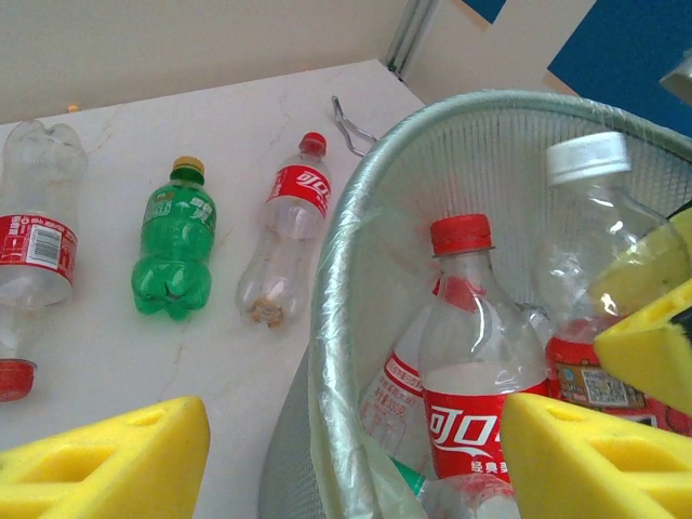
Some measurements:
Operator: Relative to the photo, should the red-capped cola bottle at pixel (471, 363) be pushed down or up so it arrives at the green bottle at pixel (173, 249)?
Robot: Up
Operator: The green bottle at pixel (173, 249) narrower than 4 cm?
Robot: No
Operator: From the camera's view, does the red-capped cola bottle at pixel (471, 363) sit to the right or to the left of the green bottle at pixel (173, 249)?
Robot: Right
